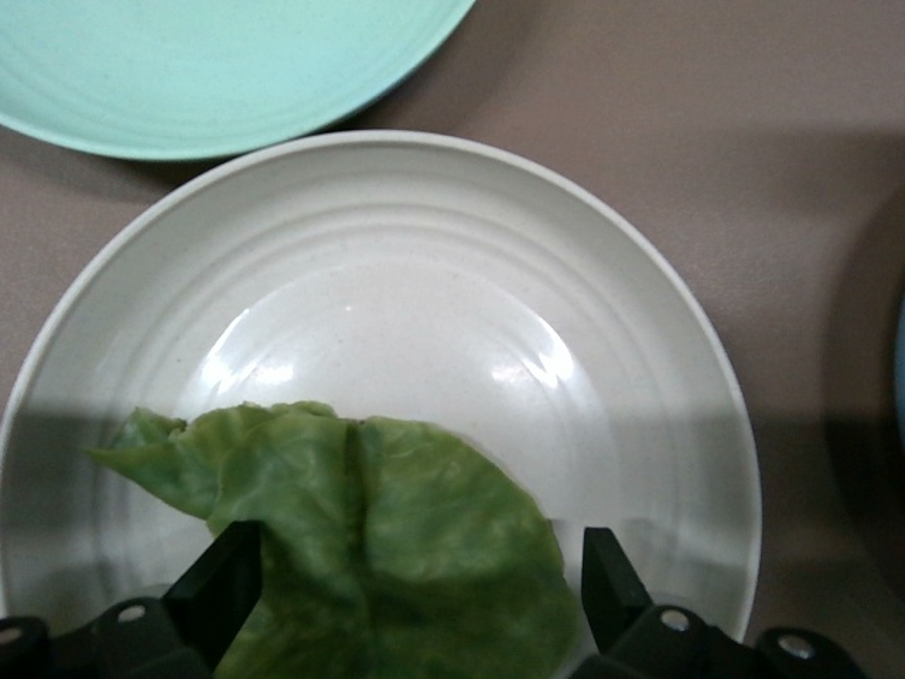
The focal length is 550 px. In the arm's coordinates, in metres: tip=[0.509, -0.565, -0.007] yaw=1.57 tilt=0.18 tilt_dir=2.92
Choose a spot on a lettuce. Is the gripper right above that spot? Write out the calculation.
Lettuce: at (413, 565)
Where the gripper would land: (422, 553)
Gap right in the picture ≈ -0.001 m
Gap up in the picture ≈ 0.002 m
Picture right, in the arm's axes = (cos(yaw), sin(yaw)) = (cos(1.57), sin(1.57)) = (0.001, 1.000)
Picture up, in the arm's axes = (-sin(yaw), cos(yaw)) = (-1.000, 0.001)
Move = gap right * picture right + gap up * picture up = -0.001 * (0.001, 1.000) + 0.002 * (-1.000, 0.001) = (-0.002, -0.001) m
New position = tip + move = (0.509, -0.565) + (-0.002, -0.001) = (0.507, -0.566) m
Length of the move = sqrt((-0.002)^2 + (-0.001)^2) = 0.002 m
Lined up (within 0.02 m)? 0.002 < 0.02, so yes
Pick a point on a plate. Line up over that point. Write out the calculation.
Plate: at (400, 275)
Where the gripper would land: (422, 553)
Gap right in the picture ≈ -0.005 m
Gap up in the picture ≈ 0.083 m
Picture right, in the arm's axes = (cos(yaw), sin(yaw)) = (cos(1.57), sin(1.57)) = (0.001, 1.000)
Picture up, in the arm's axes = (-sin(yaw), cos(yaw)) = (-1.000, 0.001)
Move = gap right * picture right + gap up * picture up = -0.005 * (0.001, 1.000) + 0.083 * (-1.000, 0.001) = (-0.083, -0.005) m
New position = tip + move = (0.509, -0.565) + (-0.083, -0.005) = (0.426, -0.570) m
Length of the move = sqrt((-0.083)^2 + (-0.005)^2) = 0.083 m
Lined up already (within 0.02 m)? 0.083 >= 0.02, so no
